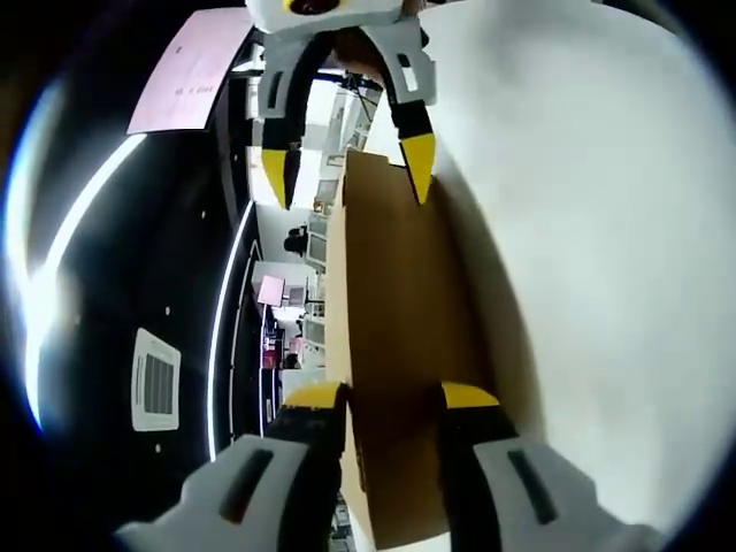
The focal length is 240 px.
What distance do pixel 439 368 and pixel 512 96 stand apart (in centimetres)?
18.8

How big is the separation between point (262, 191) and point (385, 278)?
601.0cm

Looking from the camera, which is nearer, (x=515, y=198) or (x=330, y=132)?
(x=515, y=198)

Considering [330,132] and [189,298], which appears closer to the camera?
[189,298]

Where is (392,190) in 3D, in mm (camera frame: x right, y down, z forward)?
(6, -69, 182)

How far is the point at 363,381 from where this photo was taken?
0.346ft

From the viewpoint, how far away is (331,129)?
12.613 ft

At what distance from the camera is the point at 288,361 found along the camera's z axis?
297.8 centimetres

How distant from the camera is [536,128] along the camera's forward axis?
10.5 centimetres

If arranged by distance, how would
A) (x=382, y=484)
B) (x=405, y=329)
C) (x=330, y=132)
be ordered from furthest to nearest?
(x=330, y=132) > (x=405, y=329) > (x=382, y=484)

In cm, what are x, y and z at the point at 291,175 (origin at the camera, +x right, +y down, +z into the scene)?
(-6.7, -7.4, 15.4)

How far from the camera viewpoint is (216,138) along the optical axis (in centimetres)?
284.3

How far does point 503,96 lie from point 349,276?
0.570 feet

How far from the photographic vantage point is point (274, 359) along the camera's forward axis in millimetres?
3107

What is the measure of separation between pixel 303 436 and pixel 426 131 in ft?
0.537

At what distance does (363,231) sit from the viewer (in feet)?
0.495

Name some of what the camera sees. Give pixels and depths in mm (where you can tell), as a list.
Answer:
- pink sheet [190, 69]
- white table [598, 231]
- brown cardboard shoe box [397, 286]: 136 mm

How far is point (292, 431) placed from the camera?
0.069 meters
